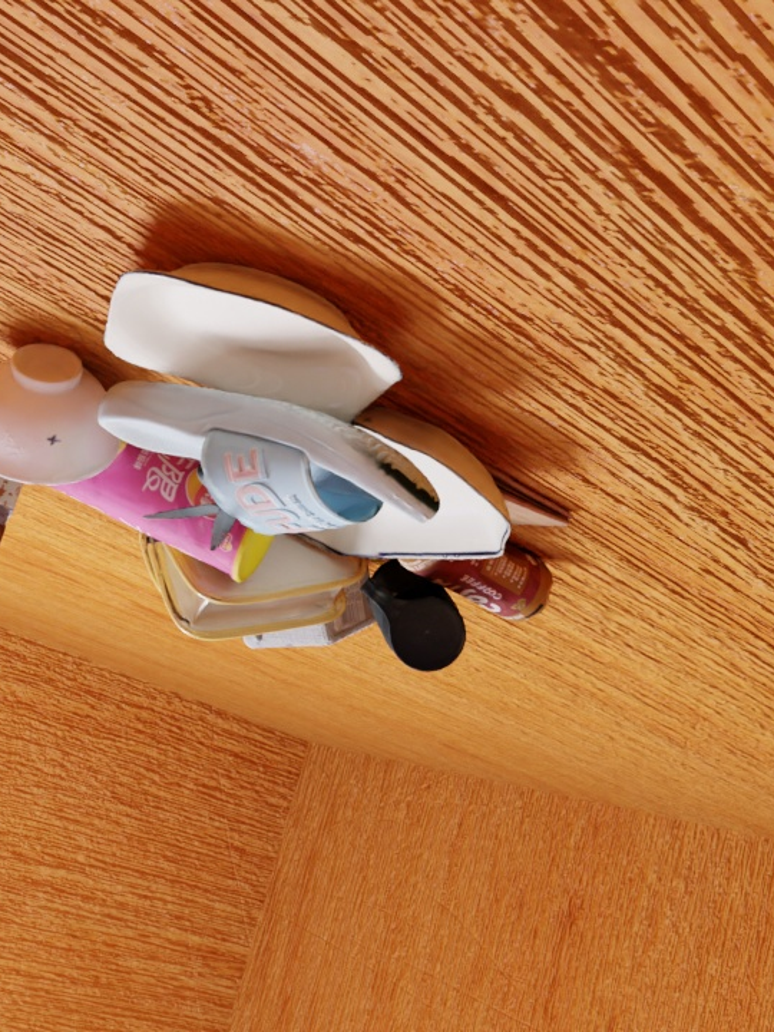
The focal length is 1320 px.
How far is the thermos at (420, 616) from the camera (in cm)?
112.5
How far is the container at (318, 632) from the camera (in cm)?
127.7
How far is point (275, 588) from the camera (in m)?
1.042
